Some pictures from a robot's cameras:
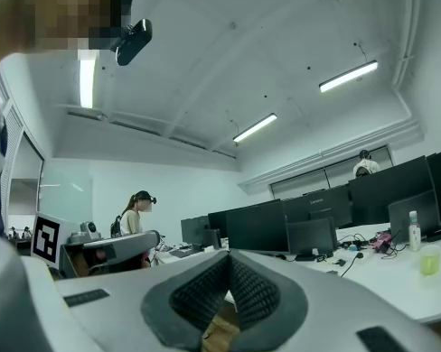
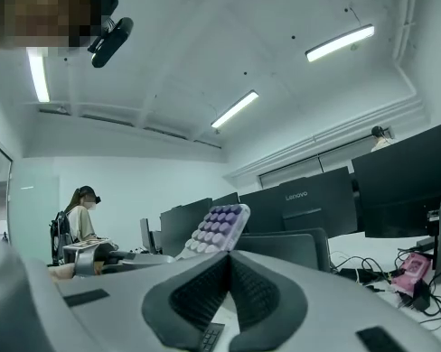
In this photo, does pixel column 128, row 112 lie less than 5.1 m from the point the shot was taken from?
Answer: Yes.
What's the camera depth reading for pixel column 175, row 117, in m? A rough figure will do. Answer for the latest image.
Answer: About 3.2 m.
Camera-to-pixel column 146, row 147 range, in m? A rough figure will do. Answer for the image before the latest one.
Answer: About 3.0 m.
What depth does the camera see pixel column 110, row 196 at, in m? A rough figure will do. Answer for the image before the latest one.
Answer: About 2.2 m.
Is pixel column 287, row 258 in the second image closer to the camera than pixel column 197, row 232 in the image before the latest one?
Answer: Yes.
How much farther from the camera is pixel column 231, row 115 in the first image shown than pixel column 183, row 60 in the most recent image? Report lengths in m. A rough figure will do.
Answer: 1.3 m.
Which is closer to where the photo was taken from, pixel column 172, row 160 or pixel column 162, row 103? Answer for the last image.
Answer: Pixel column 162, row 103.
